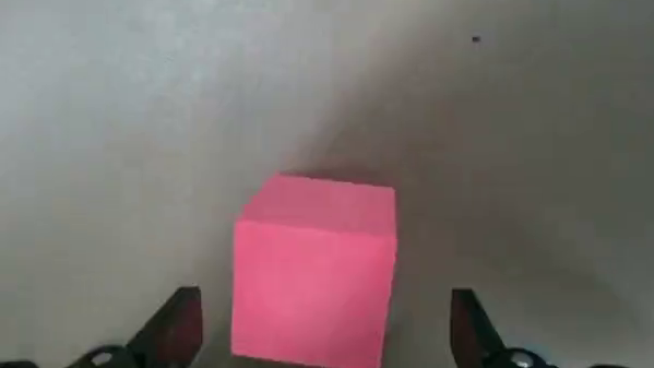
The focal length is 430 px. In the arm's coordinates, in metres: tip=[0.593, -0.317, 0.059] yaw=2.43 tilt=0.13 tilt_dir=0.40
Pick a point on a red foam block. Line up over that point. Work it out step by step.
Red foam block: at (310, 277)
Where the gripper would land: (328, 295)
Offset right in the image ≈ -0.006 m
Offset up in the image ≈ 0.011 m
Image right, in the arm's axes = (cos(yaw), sin(yaw)) = (cos(2.43), sin(2.43)) = (-0.757, 0.653)
Image up, in the arm's axes = (-sin(yaw), cos(yaw)) = (-0.653, -0.757)
Move = offset right × image right + offset up × image up = -0.006 × (-0.757, 0.653) + 0.011 × (-0.653, -0.757) = (-0.003, -0.012) m
Goal = tip + move = (0.593, -0.317) + (-0.003, -0.012) = (0.590, -0.329) m
Length of the move = √((-0.003)² + (-0.012)²) = 0.012 m
Lined up to begin with (within 0.02 m)? 0.012 < 0.02, so yes
